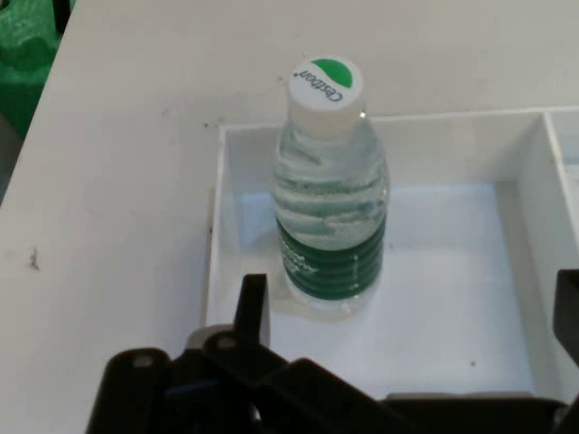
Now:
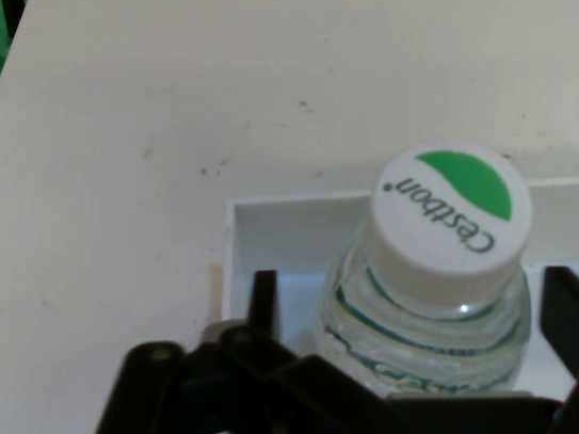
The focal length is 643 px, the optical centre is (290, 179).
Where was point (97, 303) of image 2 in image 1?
[128, 211]
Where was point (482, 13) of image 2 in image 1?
[415, 15]
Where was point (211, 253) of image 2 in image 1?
[209, 179]
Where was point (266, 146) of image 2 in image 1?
[251, 108]
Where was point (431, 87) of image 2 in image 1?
[373, 68]
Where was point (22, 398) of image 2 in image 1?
[76, 271]
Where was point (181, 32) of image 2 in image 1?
[191, 27]
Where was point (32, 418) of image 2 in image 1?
[83, 283]
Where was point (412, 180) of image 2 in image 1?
[307, 71]
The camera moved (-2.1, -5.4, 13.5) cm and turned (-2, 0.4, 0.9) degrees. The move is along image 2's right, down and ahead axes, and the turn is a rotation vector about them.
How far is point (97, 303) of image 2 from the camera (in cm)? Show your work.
Match in image 1: (128, 211)
Lens distortion: small
Without the rotation = (128, 211) rotated by (2, -0.4, -0.9) degrees = (124, 191)
Parallax in y = 191 − 303 = -112 px
Pixels from centre = 191 − 179 = 12 px
Depth = (focal length × move down − pixels from centre × move ahead) / parallax = (643 × (-5.4) − 12 × 13.5) / (-112) = (-3472.2 − 162) / (-112) = -3634.2 / (-112) = 32.4 cm
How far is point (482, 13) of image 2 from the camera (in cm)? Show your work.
Match in image 1: (415, 15)
Lens distortion: small
Without the rotation = (415, 15) rotated by (2, -0.4, -0.9) degrees = (409, -11)
Parallax in x = 409 − 482 = -73 px
Pixels from centre = 409 − 290 = 119 px
Depth = (focal length × move right − pixels from centre × move ahead) / parallax = (643 × (-2.1) − 119 × 13.5) / (-73) = (-1350.3 − 1606.5) / (-73) = -2956.8 / (-73) = 40.5 cm
